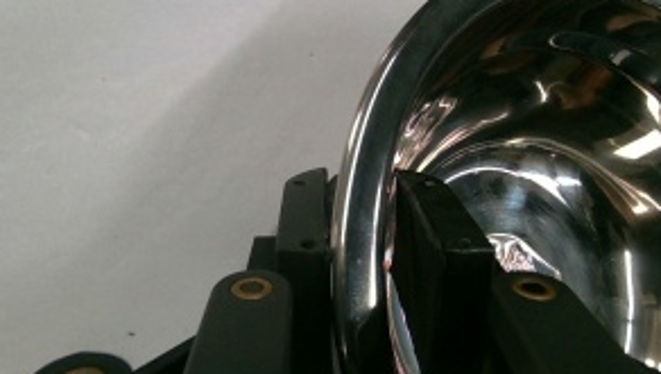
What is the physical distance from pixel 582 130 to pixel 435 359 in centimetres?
7.8

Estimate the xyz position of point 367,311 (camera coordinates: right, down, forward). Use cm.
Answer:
(0.5, 1.7, 6.6)

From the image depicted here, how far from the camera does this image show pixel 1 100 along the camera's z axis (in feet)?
0.328

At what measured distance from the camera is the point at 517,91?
11.3cm

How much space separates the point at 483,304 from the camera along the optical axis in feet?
0.228

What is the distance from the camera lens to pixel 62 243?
98mm

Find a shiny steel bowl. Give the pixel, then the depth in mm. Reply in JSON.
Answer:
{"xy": [610, 159], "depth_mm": 124}

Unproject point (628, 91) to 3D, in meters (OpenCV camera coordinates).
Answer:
(0.069, -0.022, 0.115)

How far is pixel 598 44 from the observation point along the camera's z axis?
0.105m

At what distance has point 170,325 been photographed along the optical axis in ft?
0.335

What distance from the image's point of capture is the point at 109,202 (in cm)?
10.3

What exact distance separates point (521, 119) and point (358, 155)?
6.6cm

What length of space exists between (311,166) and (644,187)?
0.083 meters

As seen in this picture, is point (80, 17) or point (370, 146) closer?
point (370, 146)

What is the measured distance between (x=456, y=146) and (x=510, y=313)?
57mm

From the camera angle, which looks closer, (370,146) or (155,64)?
(370,146)

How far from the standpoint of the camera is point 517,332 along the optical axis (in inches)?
2.39
